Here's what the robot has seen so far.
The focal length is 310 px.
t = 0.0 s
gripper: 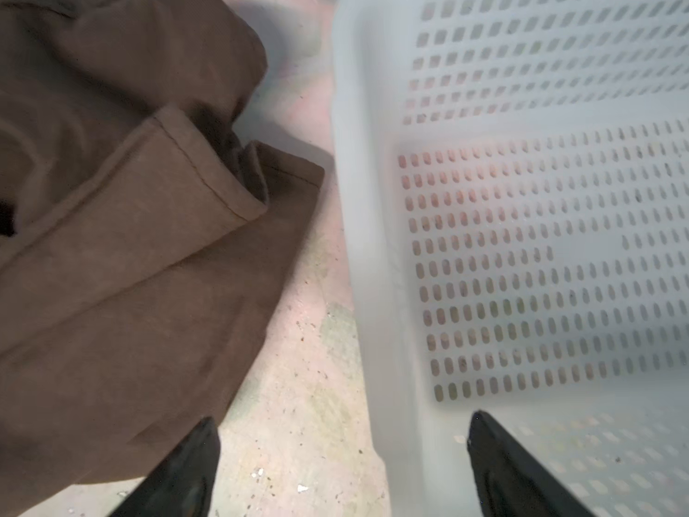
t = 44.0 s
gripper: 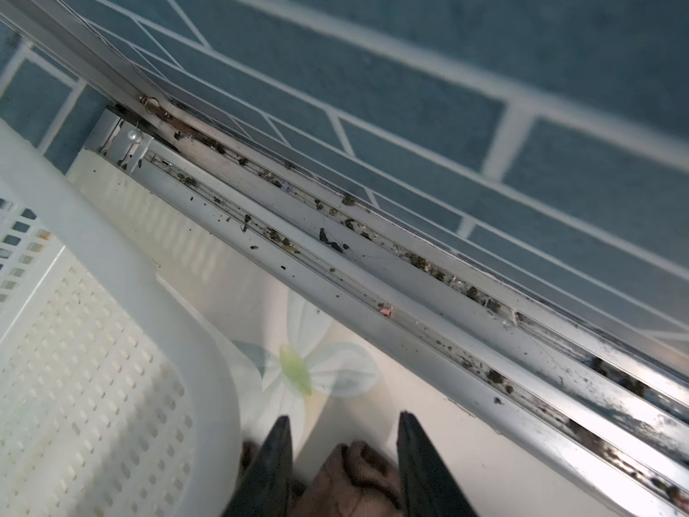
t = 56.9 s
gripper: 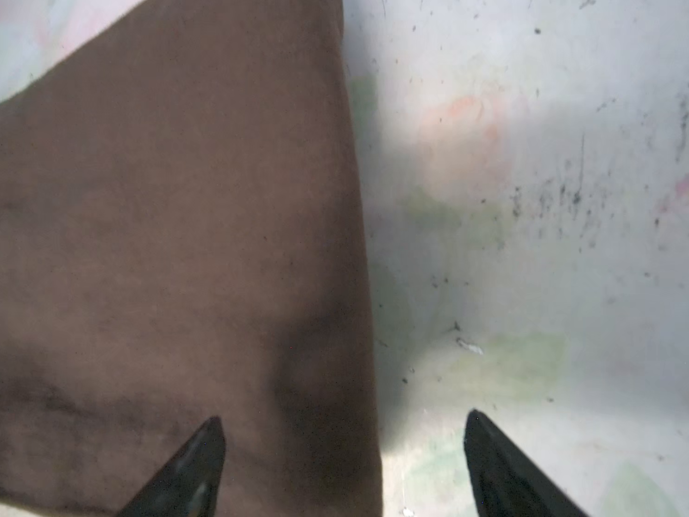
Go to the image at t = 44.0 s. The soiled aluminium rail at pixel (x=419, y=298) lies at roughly 8.5 inches from the camera.
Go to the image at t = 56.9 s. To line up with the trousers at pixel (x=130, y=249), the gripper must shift left.
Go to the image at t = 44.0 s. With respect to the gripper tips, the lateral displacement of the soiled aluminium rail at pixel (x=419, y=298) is 2.3 inches right.
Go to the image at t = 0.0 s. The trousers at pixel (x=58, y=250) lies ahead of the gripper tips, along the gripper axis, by 3.0 inches.
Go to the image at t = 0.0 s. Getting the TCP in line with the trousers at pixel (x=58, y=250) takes 5.3 inches left and 0.7 inches up.
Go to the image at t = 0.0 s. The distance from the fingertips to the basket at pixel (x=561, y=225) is 9.1 inches.
